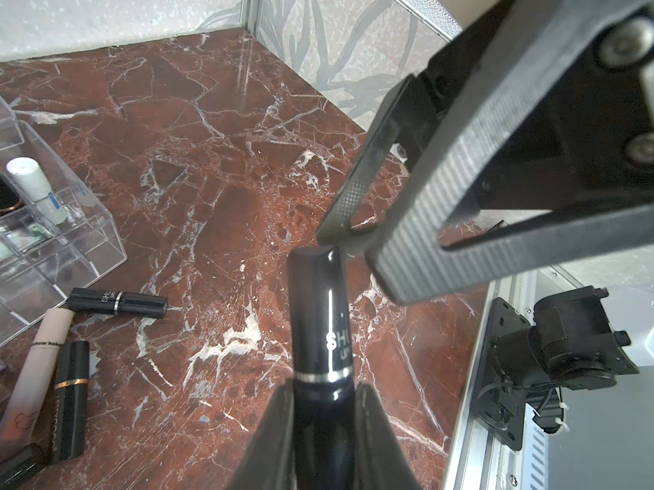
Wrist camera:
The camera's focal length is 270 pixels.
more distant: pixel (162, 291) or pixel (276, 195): pixel (276, 195)
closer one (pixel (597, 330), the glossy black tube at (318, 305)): glossy black tube at (318, 305)
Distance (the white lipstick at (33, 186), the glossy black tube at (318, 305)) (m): 0.30
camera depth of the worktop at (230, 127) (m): 0.44
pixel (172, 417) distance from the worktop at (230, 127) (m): 0.38
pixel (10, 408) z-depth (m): 0.20
